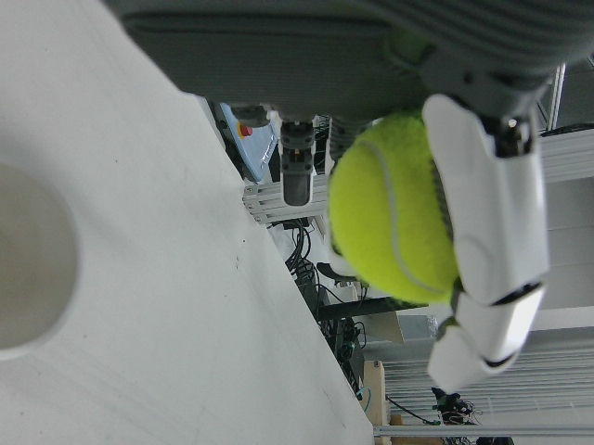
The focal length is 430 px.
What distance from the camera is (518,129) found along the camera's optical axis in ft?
0.249

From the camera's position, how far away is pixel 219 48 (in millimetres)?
83

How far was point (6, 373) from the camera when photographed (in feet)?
0.928

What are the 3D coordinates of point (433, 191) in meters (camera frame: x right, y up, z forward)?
(0.032, 0.007, 0.101)

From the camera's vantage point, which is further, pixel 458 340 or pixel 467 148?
pixel 458 340

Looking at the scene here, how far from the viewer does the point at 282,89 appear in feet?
0.303

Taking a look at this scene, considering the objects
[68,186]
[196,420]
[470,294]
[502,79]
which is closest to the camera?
[502,79]

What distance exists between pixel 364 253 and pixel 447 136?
4.9 cm

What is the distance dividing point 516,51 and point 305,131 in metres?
0.132

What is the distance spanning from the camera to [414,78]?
88 millimetres

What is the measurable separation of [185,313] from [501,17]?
1.579ft

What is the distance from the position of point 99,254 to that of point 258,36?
0.348m

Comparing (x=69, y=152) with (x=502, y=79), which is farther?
(x=69, y=152)

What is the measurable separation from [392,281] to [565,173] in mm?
591

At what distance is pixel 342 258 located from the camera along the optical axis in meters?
0.144

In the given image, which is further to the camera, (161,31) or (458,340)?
(458,340)

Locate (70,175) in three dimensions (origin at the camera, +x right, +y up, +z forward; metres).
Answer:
(-0.191, 0.038, 0.358)

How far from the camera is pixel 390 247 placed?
11.3 centimetres

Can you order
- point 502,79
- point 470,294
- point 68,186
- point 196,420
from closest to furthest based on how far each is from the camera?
point 502,79
point 470,294
point 68,186
point 196,420

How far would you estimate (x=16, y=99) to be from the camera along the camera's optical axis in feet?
1.042

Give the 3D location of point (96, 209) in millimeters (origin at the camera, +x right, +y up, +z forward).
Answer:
(-180, 10, 383)

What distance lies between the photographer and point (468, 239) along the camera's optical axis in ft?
0.282

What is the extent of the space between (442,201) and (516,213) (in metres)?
0.021
